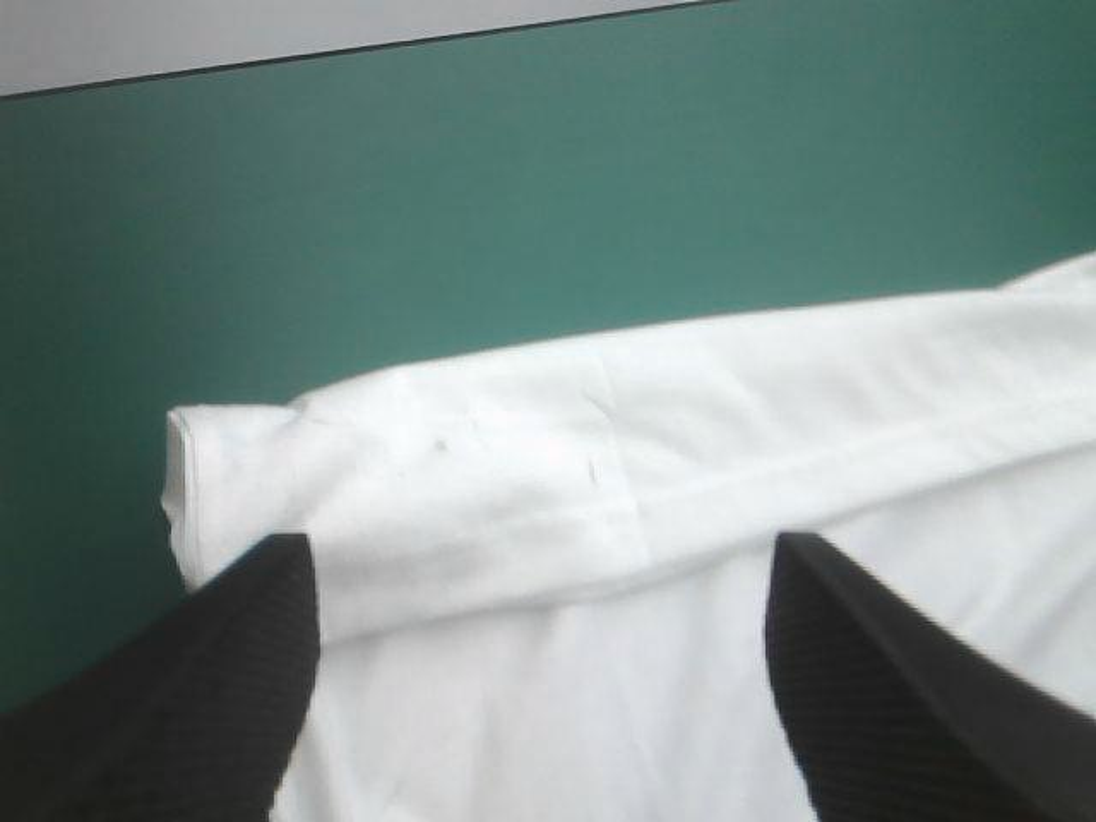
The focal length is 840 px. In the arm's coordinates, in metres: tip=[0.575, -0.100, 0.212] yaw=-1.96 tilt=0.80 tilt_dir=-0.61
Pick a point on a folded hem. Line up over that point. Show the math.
Folded hem: at (600, 464)
Where the gripper would land: (450, 669)
Error right in the picture ≈ 0.045 m
Error up in the picture ≈ 0.059 m
Picture right, in the arm's axes = (cos(yaw), sin(yaw)) = (cos(-1.96), sin(-1.96)) = (-0.379, -0.925)
Picture up, in the arm's axes = (-sin(yaw), cos(yaw)) = (0.925, -0.379)
Move = error right × picture right + error up × picture up = 0.045 × (-0.379, -0.925) + 0.059 × (0.925, -0.379) = (0.038, -0.064) m
New position = tip + move = (0.575, -0.100) + (0.038, -0.064) = (0.613, -0.164) m
Length of the move = √(0.038² + (-0.064)²) = 0.074 m
Lined up before the move (within 0.02 m)? 0.074 ≥ 0.02, so no
